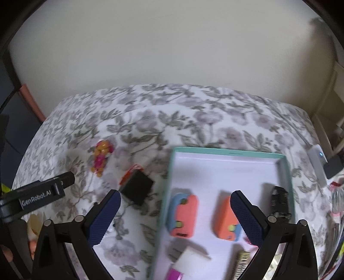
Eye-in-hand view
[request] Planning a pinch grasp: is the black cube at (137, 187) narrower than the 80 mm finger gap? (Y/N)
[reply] Y.
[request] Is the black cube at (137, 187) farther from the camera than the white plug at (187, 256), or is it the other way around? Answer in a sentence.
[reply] Checking the black cube at (137, 187) against the white plug at (187, 256), the farther from the camera turns out to be the black cube.
